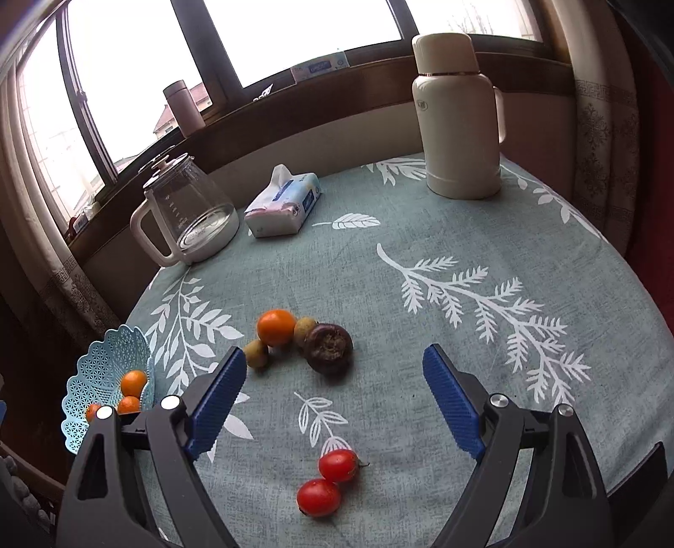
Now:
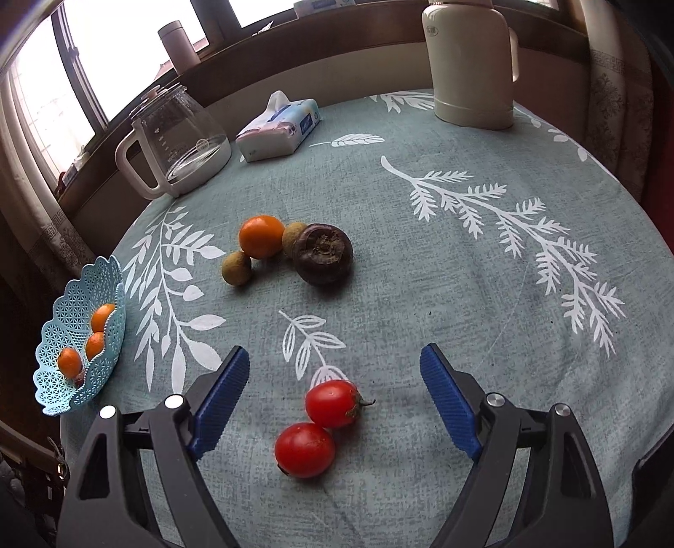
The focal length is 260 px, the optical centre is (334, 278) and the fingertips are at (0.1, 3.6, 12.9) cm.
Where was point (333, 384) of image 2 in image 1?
[339, 453]
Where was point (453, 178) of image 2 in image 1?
[439, 266]
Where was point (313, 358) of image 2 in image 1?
[323, 431]
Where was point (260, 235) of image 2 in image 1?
[275, 329]
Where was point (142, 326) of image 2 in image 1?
[170, 393]
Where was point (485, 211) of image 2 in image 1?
[466, 299]
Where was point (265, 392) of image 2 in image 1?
[286, 456]
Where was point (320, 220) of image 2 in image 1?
[325, 311]
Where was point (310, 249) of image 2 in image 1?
[318, 347]
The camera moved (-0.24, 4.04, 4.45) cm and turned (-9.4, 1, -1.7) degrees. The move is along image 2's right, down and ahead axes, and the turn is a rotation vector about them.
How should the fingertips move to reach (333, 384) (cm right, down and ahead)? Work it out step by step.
In image 1: (339, 453)
Lens distortion: too large to triangulate
Depth by eye ≈ 11.9 cm
Right of the camera ≈ 0.0 cm
Down from the camera ≈ 5.1 cm
From the fingertips = (right, down, depth) - fingertips = (0.0, 5.1, 11.9) - (0.1, 3.6, 12.9) = (-0.1, 1.5, -1.0) cm
If I closed now, would that point be between the fingertips? maybe
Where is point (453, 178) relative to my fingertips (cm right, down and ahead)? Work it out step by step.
In image 1: (439, 266)
Lens distortion: too large to triangulate
Depth by eye ≈ 21.1 cm
Right of the camera ≈ 11.0 cm
Down from the camera ≈ -9.2 cm
From the fingertips = (right, down, depth) - fingertips = (11.0, -9.2, 21.1) - (0.1, 3.6, 12.9) = (10.9, -12.8, 8.2) cm
If I closed now, would that point be between the fingertips? no
